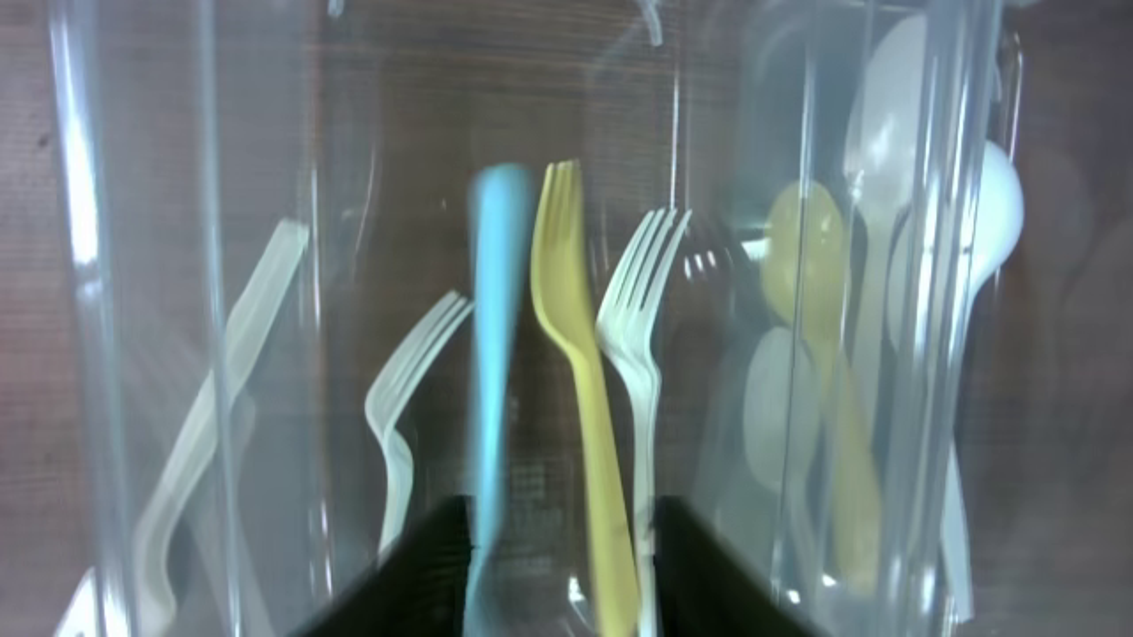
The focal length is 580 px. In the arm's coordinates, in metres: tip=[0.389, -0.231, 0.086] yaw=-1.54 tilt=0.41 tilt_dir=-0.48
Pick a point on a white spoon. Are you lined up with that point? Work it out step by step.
White spoon: at (985, 255)
Spot straight below the gripper: (501, 395)
Offset right in the picture ≈ 0.181 m
Offset up in the picture ≈ 0.048 m
Picture right, in the arm's axes = (cos(yaw), sin(yaw)) = (cos(-1.54), sin(-1.54)) = (0.031, -1.000)
Picture up, in the arm's axes = (-sin(yaw), cos(yaw)) = (1.000, 0.031)
Move = offset right * picture right + offset up * picture up = 0.181 * (0.031, -1.000) + 0.048 * (1.000, 0.031) = (0.054, -0.180) m
Target = tip + move = (0.389, -0.231) + (0.054, -0.180) = (0.443, -0.411) m
Length of the move = sqrt(0.054^2 + (-0.180)^2) = 0.188 m
Lined up (within 0.02 m)? 0.188 >= 0.02, so no
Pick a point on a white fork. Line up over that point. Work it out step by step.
White fork: at (627, 312)
Spot straight below the gripper: (501, 395)
Offset right in the picture ≈ 0.043 m
Offset up in the picture ≈ 0.027 m
Picture right, in the arm's axes = (cos(yaw), sin(yaw)) = (cos(-1.54), sin(-1.54)) = (0.031, -1.000)
Picture up, in the arm's axes = (-sin(yaw), cos(yaw)) = (1.000, 0.031)
Move = offset right * picture right + offset up * picture up = 0.043 * (0.031, -1.000) + 0.027 * (1.000, 0.031) = (0.028, -0.042) m
Target = tip + move = (0.389, -0.231) + (0.028, -0.042) = (0.417, -0.273) m
Length of the move = sqrt(0.028^2 + (-0.042)^2) = 0.050 m
Lined up before the move (within 0.02 m)? 0.050 >= 0.02, so no
